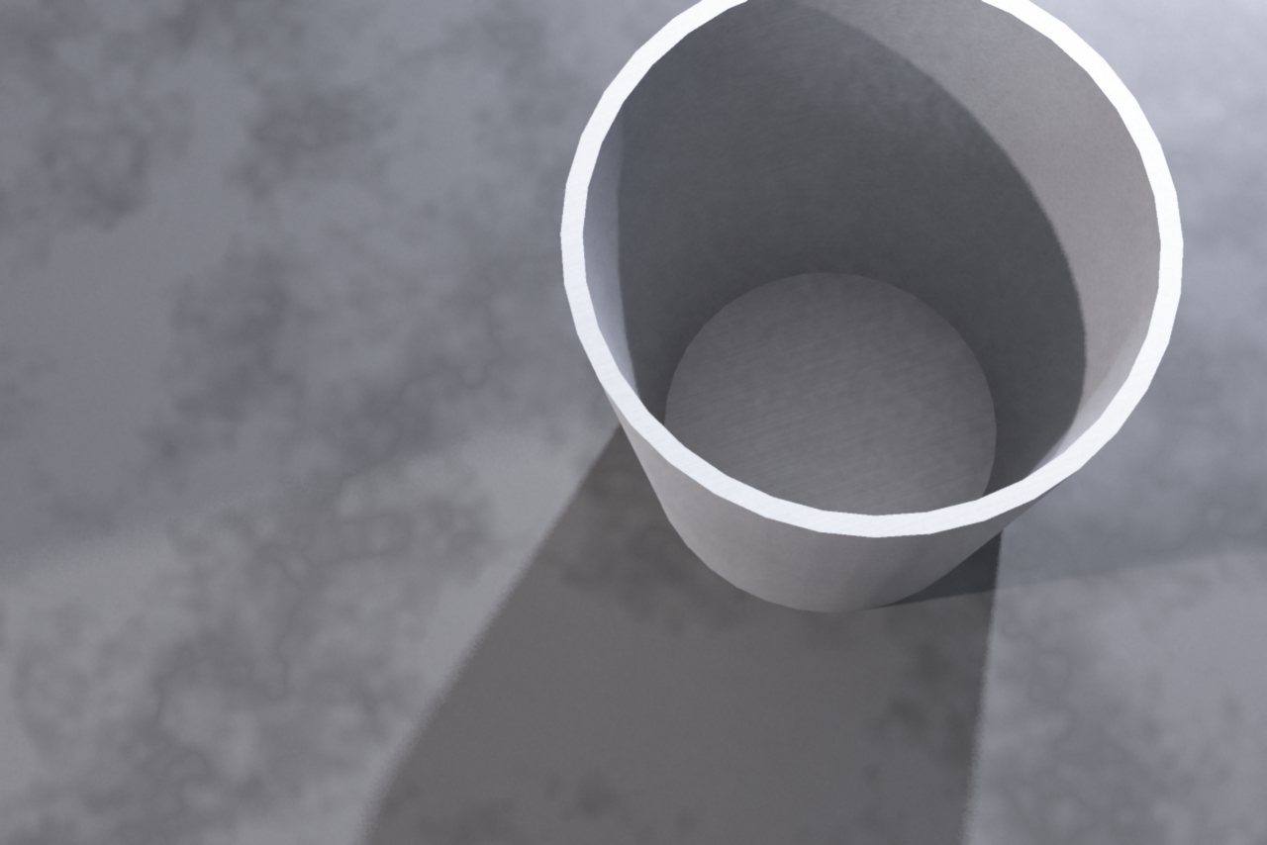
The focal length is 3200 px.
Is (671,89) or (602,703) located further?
(602,703)

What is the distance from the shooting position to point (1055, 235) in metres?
0.484

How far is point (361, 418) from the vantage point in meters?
0.529

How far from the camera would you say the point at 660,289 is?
50.3 cm

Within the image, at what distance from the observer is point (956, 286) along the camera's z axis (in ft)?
1.710

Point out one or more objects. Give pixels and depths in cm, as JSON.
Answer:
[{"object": "cup", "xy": [866, 279], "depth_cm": 53.3}]

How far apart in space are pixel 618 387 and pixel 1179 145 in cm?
15.0

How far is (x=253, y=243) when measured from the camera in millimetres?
539

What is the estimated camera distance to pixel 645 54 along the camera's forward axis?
0.453 meters

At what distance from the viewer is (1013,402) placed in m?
0.516

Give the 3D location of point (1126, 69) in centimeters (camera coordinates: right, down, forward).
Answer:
(8.5, -6.1, 55.0)

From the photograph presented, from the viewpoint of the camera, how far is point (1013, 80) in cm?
46.8

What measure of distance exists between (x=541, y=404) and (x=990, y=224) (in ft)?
0.269

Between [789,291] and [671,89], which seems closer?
[671,89]

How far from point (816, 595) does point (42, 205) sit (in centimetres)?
14.9

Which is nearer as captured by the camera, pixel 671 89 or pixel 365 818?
pixel 671 89

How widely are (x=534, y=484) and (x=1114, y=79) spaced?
0.414ft

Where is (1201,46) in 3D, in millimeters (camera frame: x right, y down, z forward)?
(98, -65, 552)
